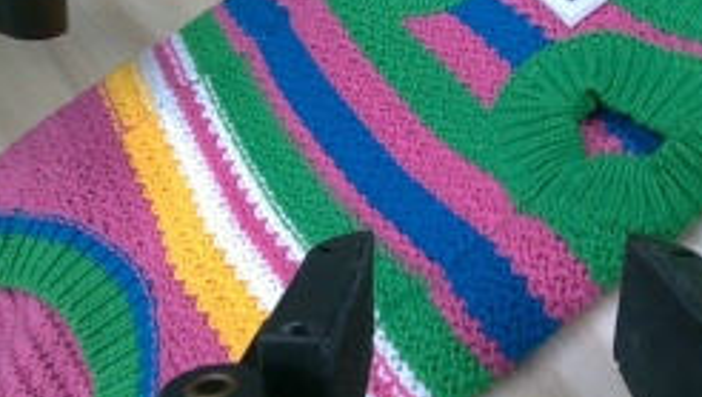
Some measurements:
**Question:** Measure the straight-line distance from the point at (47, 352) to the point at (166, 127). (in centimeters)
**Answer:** Close to 7.5 cm.

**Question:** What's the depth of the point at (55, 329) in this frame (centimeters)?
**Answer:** Roughly 18.8 cm from the viewpoint.

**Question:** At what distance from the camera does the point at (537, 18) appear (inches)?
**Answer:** About 7.1 in.

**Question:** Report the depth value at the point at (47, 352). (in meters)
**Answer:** 0.185 m, roughly.

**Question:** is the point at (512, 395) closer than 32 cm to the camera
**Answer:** Yes.

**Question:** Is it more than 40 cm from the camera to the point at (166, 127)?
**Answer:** No.

